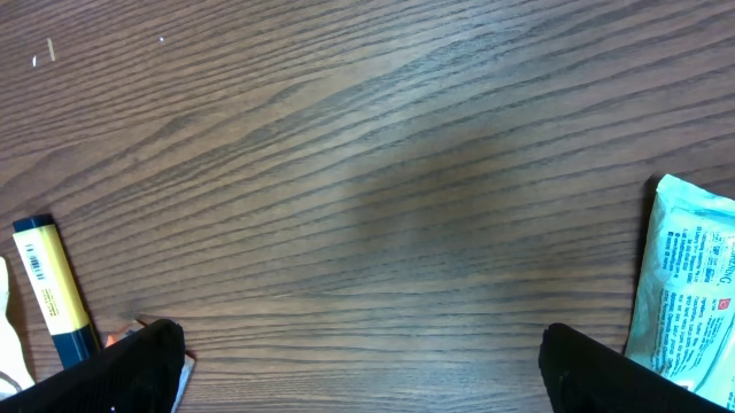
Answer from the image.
(1) What advance is still needed to bring the fingertips level with the teal wipes pack?
A. 0.058 metres
B. 0.093 metres
C. 0.036 metres
Solution: A
(2) does the yellow marker fall within 0.1 metres of gripper tips
A. No
B. Yes
Solution: A
(3) Figure out whether the teal wipes pack lies left or right of the hand.
A. right
B. left
Solution: A
